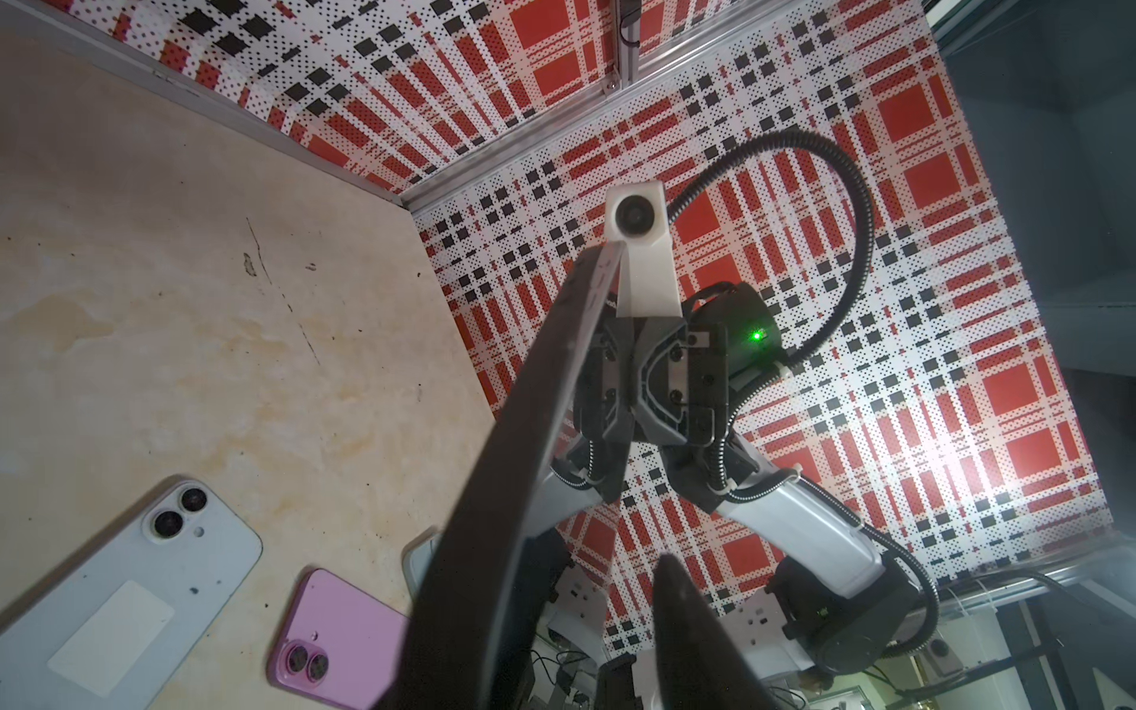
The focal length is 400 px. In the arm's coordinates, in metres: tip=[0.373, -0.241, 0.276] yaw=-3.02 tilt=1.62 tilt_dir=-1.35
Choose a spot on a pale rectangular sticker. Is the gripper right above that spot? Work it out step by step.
Pale rectangular sticker: at (100, 634)
Spot straight below the gripper: below the image
Gap right in the image ≈ -0.009 m
Gap up in the image ≈ 0.072 m
Image right, in the arm's axes = (cos(yaw), sin(yaw)) = (cos(-3.02), sin(-3.02)) = (-0.993, -0.121)
Image up, in the arm's axes = (-sin(yaw), cos(yaw)) = (0.121, -0.993)
Move = gap right · image right + gap up · image up = -0.009 · (-0.993, -0.121) + 0.072 · (0.121, -0.993) = (0.018, -0.070) m
Target = tip + move = (0.373, -0.241) + (0.018, -0.070) = (0.391, -0.311) m
Distance to move = √(0.018² + (-0.070)²) = 0.072 m
Lined up (within 0.02 m)? 0.072 ≥ 0.02, so no
